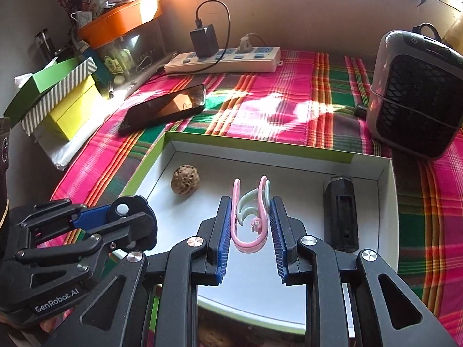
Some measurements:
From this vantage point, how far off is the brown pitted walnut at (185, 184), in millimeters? Approx. 182 mm
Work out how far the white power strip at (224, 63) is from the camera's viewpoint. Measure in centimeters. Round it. Approx. 36 cm
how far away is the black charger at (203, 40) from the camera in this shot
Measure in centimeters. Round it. Approx. 35 cm
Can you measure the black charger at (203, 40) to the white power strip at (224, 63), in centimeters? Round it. Approx. 7 cm
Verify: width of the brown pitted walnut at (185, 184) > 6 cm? No
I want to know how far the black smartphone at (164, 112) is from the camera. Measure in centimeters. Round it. Approx. 29 cm
